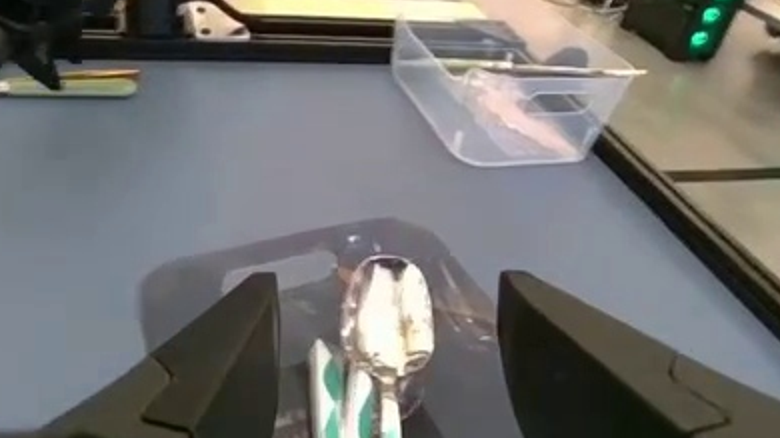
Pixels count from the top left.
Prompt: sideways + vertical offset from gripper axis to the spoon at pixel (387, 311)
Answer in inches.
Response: Shift 0.7 inches to the right and 3.7 inches down.

